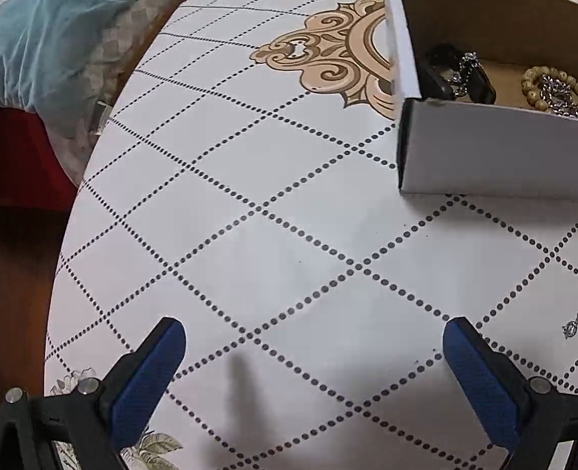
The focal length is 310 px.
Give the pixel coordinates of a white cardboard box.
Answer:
(528, 157)

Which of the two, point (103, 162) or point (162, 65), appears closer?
point (103, 162)

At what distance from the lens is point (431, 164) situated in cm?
12.2

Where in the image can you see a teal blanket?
[59, 31]

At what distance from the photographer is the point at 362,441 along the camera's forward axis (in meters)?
0.117

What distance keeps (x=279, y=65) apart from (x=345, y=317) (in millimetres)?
183

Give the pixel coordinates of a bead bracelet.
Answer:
(534,85)

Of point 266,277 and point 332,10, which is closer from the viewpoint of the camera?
point 266,277

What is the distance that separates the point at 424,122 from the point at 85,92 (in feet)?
1.372

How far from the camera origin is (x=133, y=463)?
136mm

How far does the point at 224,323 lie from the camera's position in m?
0.153

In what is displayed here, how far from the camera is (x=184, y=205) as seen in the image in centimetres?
18.4

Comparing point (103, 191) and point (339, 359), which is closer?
point (339, 359)

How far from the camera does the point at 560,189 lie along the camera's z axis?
115mm

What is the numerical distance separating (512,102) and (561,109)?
40 mm

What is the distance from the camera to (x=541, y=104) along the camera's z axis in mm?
139

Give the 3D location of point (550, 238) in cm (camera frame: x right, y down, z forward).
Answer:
(13.8, 0.3, 12.2)

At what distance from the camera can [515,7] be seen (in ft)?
0.382

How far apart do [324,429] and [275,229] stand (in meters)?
0.104

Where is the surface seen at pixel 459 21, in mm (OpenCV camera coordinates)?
(108, -140, 143)
